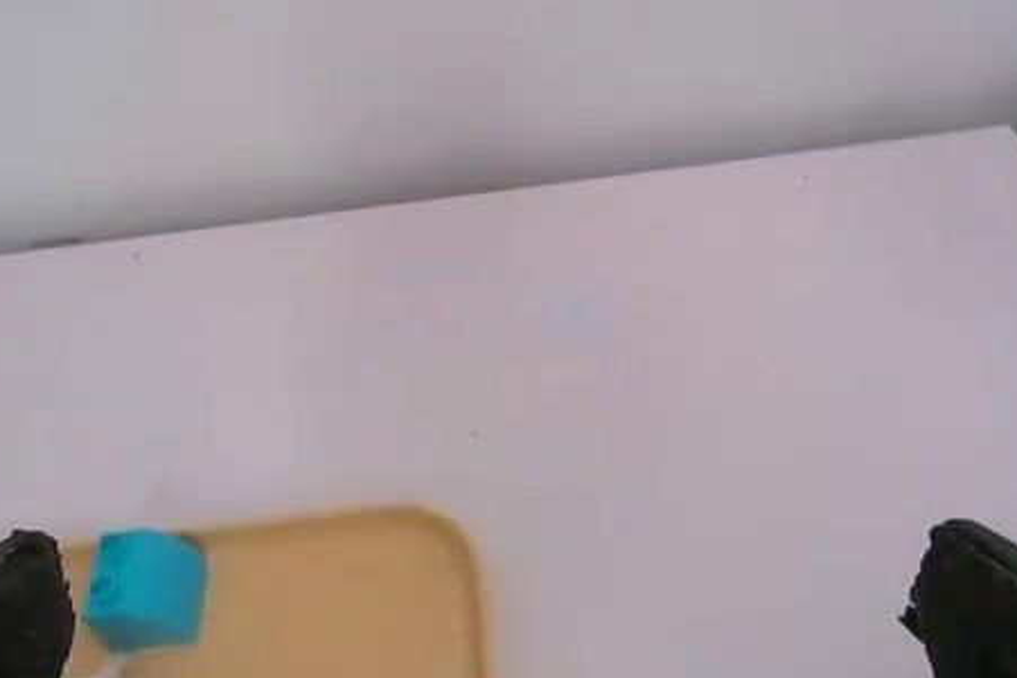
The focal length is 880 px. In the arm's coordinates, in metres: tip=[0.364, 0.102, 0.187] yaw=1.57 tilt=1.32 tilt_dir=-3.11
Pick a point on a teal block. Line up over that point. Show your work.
Teal block: pixel (147, 589)
Where the gripper would land: below the picture
Error right in the picture: about -0.143 m
Error up in the picture: about 0.107 m
Picture right, in the arm's axes = (cos(yaw), sin(yaw)) = (cos(1.57), sin(1.57)) = (0.001, 1.000)
Picture up, in the arm's axes = (-sin(yaw), cos(yaw)) = (-1.000, 0.001)
Move = error right * picture right + error up * picture up = -0.143 * (0.001, 1.000) + 0.107 * (-1.000, 0.001) = (-0.107, -0.143) m
Goal = tip + move = (0.364, 0.102) + (-0.107, -0.143) = (0.257, -0.041) m
Distance to move = sqrt((-0.107)^2 + (-0.143)^2) = 0.179 m
Lined up to begin with (within 0.02 m)? 0.179 >= 0.02, so no
